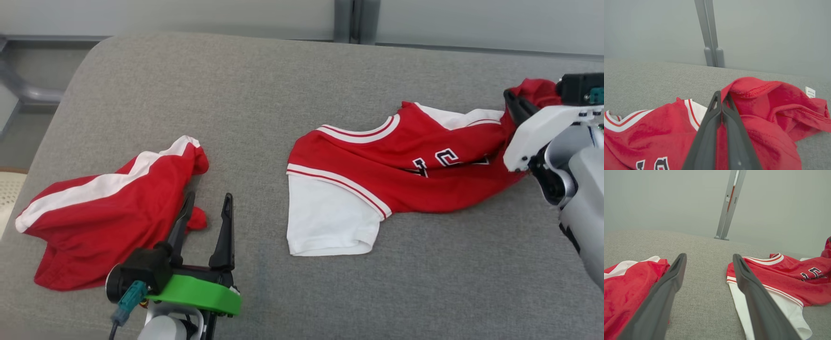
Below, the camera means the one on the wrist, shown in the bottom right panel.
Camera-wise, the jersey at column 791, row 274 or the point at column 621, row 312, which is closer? the point at column 621, row 312
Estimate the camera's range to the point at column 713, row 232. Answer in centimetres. 78.9 centimetres
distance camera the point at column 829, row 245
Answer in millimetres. 338 millimetres
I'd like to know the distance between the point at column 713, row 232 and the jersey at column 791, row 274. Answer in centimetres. 57.3 centimetres
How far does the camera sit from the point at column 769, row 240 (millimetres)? 864 millimetres
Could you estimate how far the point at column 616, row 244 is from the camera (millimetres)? 292 millimetres
